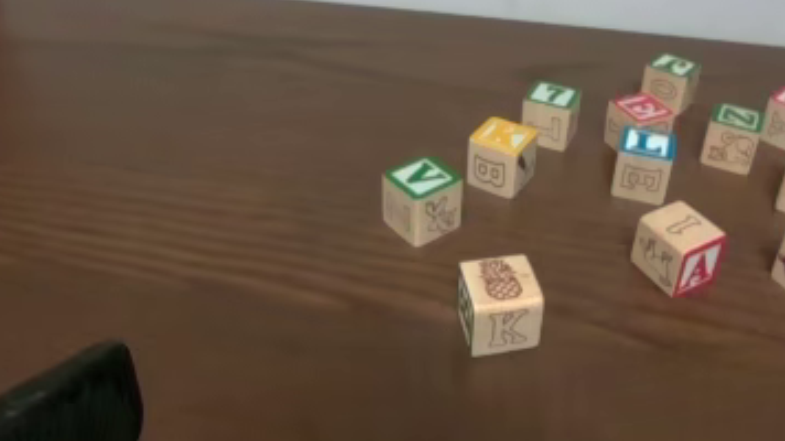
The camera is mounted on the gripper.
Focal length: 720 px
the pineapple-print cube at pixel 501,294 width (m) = 0.034
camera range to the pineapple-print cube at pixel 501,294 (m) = 0.296
